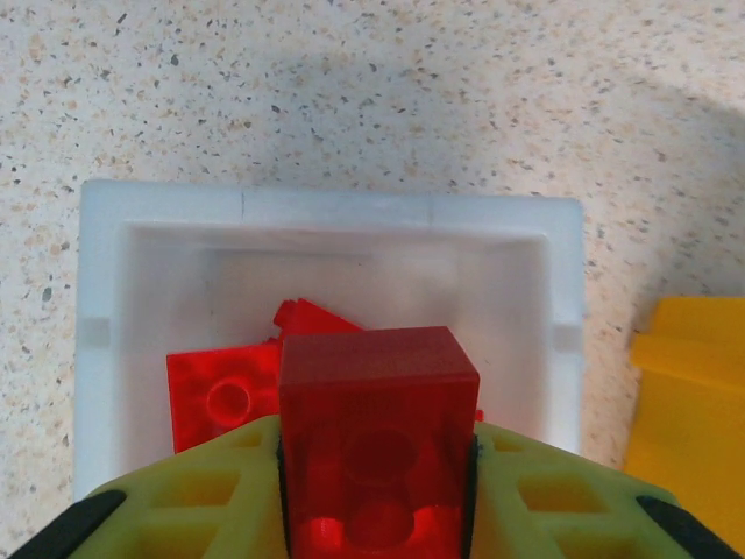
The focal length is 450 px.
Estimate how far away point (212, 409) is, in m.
0.13
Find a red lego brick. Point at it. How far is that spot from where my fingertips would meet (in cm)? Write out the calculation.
Where the fingertips would meet: at (378, 445), depth ≈ 9.3 cm
Red lego brick: at (378, 402), depth ≈ 7.0 cm
Ahead = object depth - fingertip depth = 7.0 - 9.3 = -2.3 cm
Right of the fingertips ≈ 0.0 cm
Down from the fingertips ≈ -1.5 cm
Total distance = √(ahead² + right² + down²) = √((-2.3)² + 0.0² + (-1.5)²) = 2.7 cm
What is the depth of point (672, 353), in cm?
16.9
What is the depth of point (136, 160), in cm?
17.9
